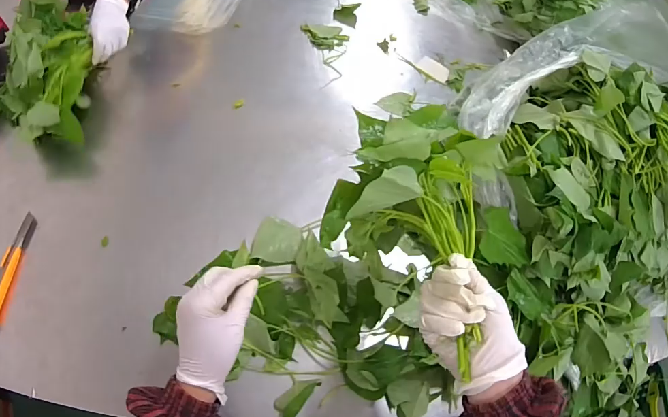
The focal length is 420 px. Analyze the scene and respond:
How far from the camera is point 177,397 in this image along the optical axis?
33.6cm

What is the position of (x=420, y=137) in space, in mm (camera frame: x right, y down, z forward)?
(79, -64, 372)

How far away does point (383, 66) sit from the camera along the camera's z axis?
813mm

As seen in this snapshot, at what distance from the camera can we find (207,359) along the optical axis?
1.137 feet

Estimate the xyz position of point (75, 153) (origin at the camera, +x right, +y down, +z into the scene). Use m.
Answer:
(-0.448, -0.085, 0.620)

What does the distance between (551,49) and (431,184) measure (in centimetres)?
38.9

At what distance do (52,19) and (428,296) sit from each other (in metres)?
0.773

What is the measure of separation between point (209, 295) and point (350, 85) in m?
0.540

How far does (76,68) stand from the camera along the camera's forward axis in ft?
1.888

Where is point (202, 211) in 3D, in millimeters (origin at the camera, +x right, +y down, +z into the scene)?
(-192, 6, 590)

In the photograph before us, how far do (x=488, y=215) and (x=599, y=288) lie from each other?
0.700 ft

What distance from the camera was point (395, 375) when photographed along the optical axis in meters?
0.487

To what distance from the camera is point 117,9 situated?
0.643 m

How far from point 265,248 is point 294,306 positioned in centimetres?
9.1

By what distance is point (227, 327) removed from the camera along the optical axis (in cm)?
36.2

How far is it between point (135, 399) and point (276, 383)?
0.194 m

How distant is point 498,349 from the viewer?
31.5cm

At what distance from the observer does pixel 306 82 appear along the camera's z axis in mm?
755
